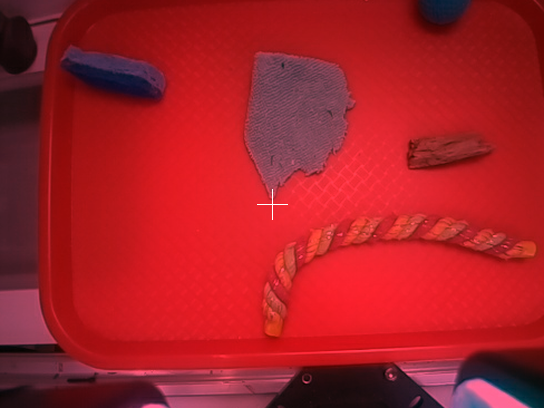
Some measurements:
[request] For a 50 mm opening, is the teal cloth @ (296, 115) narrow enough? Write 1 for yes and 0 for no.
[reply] 0
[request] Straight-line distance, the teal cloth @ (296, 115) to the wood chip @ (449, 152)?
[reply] 116 mm
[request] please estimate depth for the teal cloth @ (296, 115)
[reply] 269 mm
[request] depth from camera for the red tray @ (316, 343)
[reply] 259 mm
